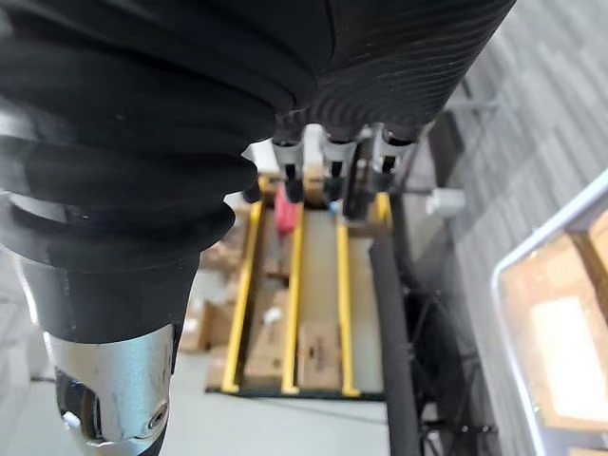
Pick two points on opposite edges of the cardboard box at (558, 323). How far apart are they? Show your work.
Real size ≈ 19.2 cm
Opposite edges: (549, 243), (572, 429)
Apparent size = √((572 - 549)² + (429 - 243)²) = 187 px
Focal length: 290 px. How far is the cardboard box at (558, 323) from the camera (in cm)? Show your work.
Depth = focal length × real size / apparent size = 290 × 19.2 / 187 = 29.8 cm
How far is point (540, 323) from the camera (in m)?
0.331
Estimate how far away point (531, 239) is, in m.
0.353
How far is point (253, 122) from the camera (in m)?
0.054
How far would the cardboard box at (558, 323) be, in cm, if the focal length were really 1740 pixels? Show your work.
Depth = focal length × real size / apparent size = 1740 × 19.2 / 187 = 178.7 cm
